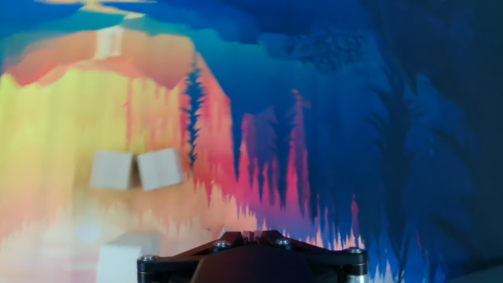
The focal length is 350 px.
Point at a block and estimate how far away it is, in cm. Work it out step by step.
Location: (159, 163)
Edge pixels: (140, 173), (181, 165)
Span in the image = sqrt((181 - 140)**2 + (173 - 165)**2) = 42 px
True span ~ 3.4 cm
Depth = focal length * true span / span in the image = 350 * 3.4 / 42 = 28.3 cm
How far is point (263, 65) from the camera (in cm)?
34.0
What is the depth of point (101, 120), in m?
0.328
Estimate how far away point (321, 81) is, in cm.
34.2
